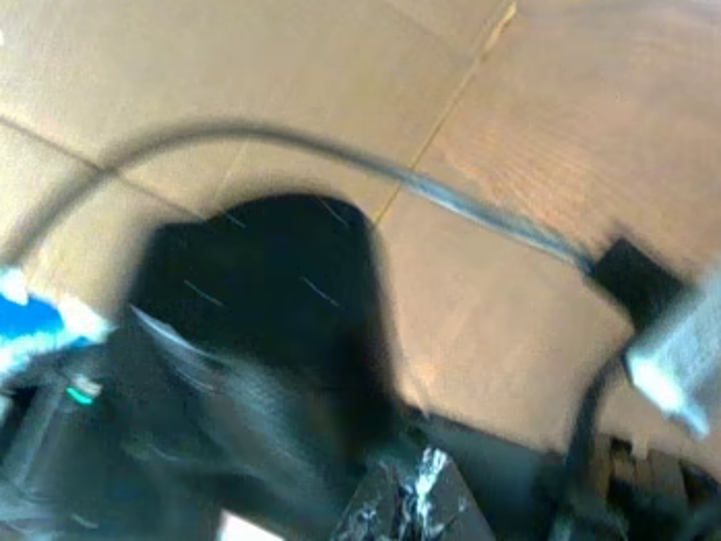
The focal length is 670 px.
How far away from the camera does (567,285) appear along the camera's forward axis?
1.745 feet

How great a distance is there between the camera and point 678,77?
52.5cm

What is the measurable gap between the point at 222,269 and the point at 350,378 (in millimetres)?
41

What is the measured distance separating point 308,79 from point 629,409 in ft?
2.133

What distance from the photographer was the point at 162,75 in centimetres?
88.3

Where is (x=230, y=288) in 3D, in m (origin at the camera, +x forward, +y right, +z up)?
(0.159, -0.030, -0.004)

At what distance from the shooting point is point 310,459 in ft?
0.533

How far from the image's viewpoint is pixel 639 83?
1.856 feet

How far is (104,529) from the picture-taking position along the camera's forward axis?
19.9 centimetres

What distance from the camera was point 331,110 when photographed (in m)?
0.936

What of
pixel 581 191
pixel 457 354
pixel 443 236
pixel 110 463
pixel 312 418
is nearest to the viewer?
pixel 312 418

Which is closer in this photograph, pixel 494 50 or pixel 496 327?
pixel 496 327

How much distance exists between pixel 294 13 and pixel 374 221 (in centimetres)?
30.5

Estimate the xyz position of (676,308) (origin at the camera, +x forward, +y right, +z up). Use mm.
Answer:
(172, 83, -10)

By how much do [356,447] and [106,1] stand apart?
828mm

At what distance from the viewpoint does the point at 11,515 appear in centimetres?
19.9

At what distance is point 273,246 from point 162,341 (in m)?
0.035

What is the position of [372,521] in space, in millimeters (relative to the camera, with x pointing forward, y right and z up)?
(73, 1, -27)

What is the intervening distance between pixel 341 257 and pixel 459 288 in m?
0.534

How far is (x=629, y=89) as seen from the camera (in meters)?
0.578

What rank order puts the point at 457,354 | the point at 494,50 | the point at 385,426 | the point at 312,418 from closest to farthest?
the point at 312,418, the point at 385,426, the point at 457,354, the point at 494,50

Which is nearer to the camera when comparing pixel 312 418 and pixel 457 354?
pixel 312 418
